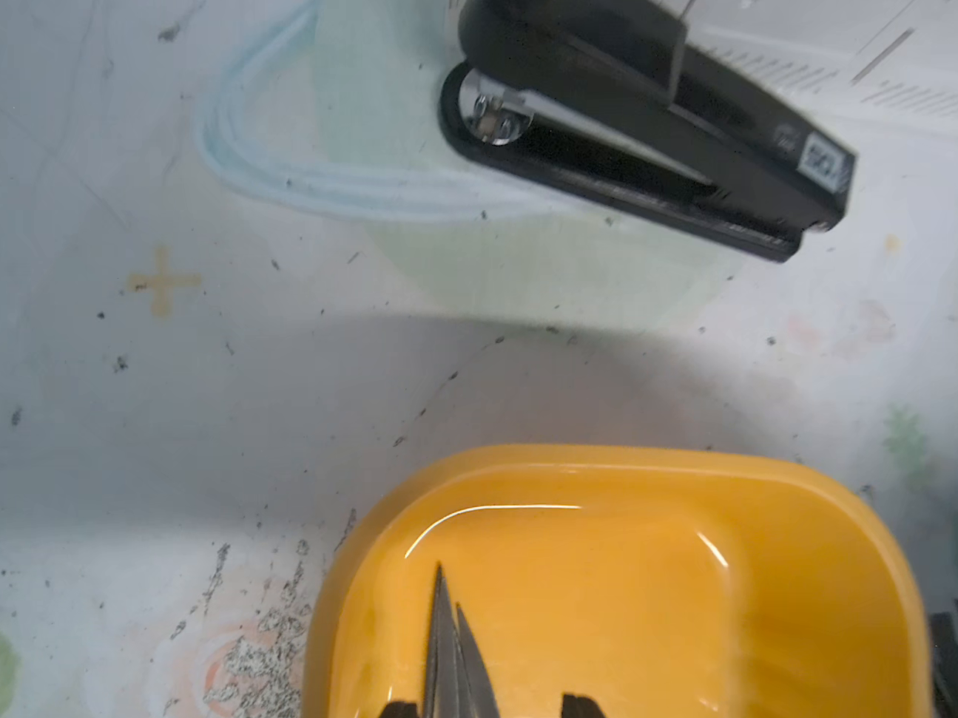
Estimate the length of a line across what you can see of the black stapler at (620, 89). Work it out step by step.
True span ≈ 14.2 cm
Endpoints: (459, 36), (853, 167)
Apparent span = √((853 − 459)² + (167 − 36)²) = 415 px
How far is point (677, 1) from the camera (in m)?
0.170
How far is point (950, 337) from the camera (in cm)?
21.8
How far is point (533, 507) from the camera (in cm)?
18.5
